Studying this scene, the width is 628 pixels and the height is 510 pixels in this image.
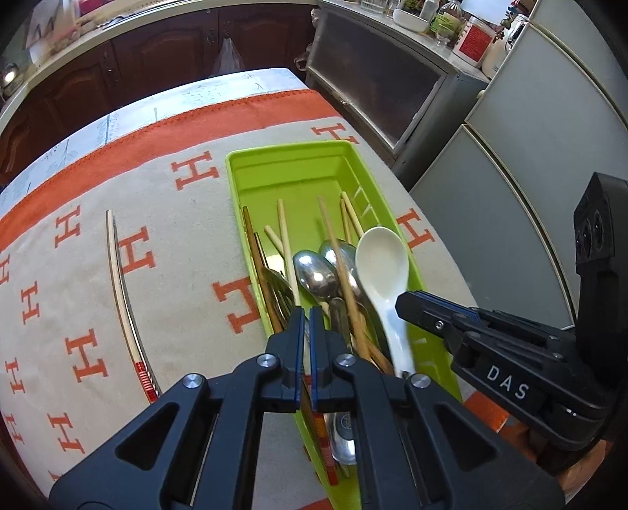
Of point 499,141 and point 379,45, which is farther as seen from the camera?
point 379,45

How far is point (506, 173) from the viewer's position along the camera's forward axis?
0.370 metres

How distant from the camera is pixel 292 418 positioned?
0.148 meters

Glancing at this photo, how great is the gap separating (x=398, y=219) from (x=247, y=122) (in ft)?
0.704

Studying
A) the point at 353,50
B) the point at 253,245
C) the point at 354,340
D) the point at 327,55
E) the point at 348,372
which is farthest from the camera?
the point at 327,55

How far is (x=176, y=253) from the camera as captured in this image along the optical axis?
186mm

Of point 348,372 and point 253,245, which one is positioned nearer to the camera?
point 348,372

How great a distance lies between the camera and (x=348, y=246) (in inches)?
8.00

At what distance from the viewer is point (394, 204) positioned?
24.9cm

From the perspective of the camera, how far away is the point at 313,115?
0.294m

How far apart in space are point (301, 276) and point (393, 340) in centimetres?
8.2

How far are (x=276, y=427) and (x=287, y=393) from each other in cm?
11.8

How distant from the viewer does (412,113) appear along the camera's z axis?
20.51 inches

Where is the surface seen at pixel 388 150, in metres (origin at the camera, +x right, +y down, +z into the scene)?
(0.237, -0.280, 0.647)

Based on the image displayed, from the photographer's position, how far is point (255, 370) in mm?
71

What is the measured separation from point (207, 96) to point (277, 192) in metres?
0.224

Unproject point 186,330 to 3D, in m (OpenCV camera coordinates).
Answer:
(-0.094, 0.066, 0.162)

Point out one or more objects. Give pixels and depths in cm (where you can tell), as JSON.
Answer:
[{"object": "white ceramic spoon", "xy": [381, 255], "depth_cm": 17.2}, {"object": "lime green tray", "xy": [291, 151], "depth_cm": 20.3}, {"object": "grey fridge", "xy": [530, 157]}, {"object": "glass-fronted cabinet", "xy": [377, 86]}]
